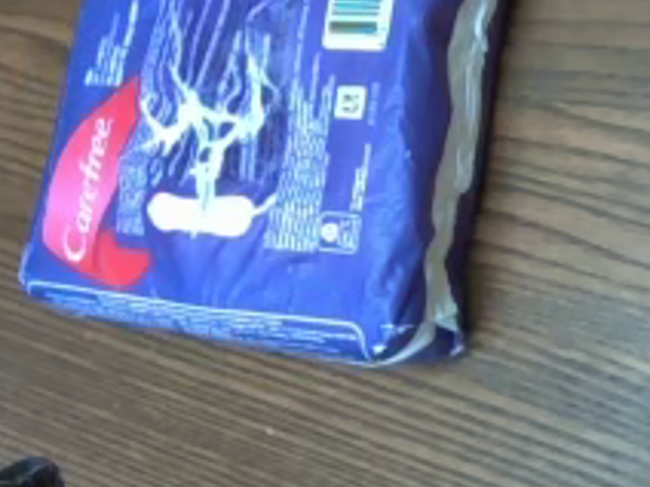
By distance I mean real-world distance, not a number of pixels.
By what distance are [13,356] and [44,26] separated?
4.86 inches

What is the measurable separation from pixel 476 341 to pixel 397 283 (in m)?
0.06

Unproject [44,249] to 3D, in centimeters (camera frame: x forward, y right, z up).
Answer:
(31.0, -7.8, -0.1)

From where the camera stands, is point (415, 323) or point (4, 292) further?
point (4, 292)

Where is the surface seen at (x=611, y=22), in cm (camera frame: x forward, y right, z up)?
(28.7, 8.6, 6.6)

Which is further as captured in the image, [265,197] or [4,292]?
[4,292]

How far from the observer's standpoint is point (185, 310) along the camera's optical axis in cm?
28.1

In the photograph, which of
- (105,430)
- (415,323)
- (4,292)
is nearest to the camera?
(415,323)

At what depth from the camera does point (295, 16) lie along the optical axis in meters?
0.27

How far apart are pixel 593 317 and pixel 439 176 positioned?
6.1 centimetres

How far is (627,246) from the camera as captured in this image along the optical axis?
0.906 ft

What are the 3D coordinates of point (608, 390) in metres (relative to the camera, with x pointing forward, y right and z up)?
(0.274, 0.079, -0.042)

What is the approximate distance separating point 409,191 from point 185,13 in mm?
90

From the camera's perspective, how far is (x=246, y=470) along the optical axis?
33.1 cm

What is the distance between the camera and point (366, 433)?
0.31 m

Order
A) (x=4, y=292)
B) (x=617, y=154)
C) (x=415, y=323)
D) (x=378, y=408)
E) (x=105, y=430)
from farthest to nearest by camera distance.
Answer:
(x=4, y=292) > (x=105, y=430) > (x=378, y=408) > (x=617, y=154) > (x=415, y=323)

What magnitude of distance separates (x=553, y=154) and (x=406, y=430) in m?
0.09

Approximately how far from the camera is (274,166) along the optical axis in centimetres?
26.9

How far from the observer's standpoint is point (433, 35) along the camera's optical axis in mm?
257

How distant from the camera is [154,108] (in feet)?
0.96

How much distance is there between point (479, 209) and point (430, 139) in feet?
0.17

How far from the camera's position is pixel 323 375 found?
1.053 feet

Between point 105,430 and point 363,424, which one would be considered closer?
point 363,424
